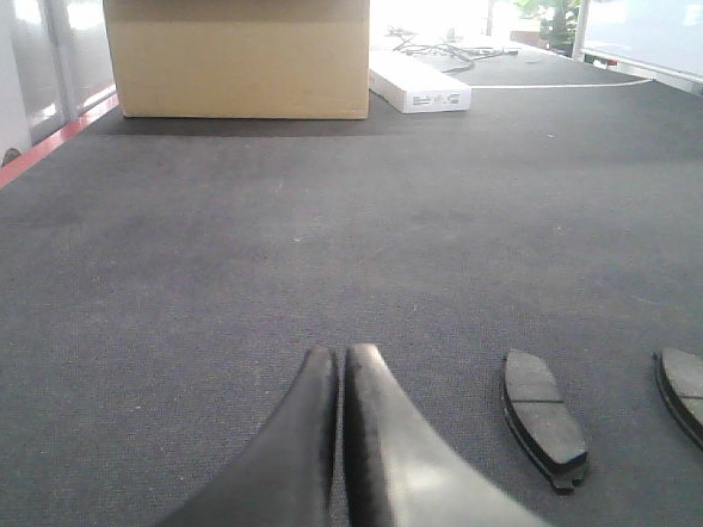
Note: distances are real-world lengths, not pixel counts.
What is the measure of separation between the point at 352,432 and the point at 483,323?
0.383 m

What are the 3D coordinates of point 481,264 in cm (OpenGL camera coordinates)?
(12.2, 0.0, -55.9)

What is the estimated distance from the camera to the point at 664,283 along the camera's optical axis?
0.529 metres

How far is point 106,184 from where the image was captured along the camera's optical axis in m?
0.751

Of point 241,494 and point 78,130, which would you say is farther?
point 78,130

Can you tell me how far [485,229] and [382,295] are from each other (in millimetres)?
185

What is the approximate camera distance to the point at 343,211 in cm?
67.5

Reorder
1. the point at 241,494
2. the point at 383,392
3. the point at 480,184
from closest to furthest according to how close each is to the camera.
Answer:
the point at 241,494
the point at 383,392
the point at 480,184

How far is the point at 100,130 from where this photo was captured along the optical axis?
3.296 ft

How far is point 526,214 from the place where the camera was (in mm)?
673

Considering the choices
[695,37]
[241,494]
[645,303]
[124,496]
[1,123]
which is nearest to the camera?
[241,494]

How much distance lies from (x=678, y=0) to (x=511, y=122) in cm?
72.3

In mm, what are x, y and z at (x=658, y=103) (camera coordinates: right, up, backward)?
(652, 343, -1265)

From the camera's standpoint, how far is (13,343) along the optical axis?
43.2 centimetres

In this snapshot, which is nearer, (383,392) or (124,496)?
(383,392)

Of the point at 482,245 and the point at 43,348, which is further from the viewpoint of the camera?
the point at 482,245

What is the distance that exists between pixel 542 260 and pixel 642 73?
4.350 feet

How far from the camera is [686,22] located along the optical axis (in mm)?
1422

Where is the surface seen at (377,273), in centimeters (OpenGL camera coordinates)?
(2.4, -0.9, -53.9)

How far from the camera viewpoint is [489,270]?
546 mm

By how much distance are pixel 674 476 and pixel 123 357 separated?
13.89 inches

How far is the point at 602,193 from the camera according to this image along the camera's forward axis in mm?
741

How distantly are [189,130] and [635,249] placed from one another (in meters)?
0.739
